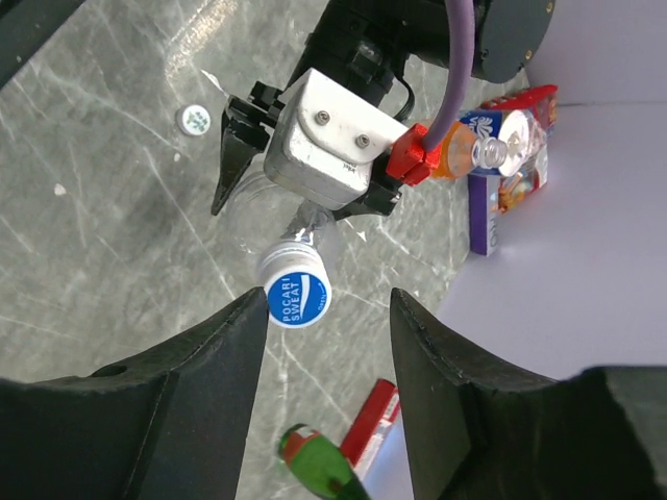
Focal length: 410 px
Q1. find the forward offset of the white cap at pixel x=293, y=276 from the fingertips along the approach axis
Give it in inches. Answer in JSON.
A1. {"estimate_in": 0.5}

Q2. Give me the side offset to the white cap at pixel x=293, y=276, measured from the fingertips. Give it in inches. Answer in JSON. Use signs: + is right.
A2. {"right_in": -0.5}

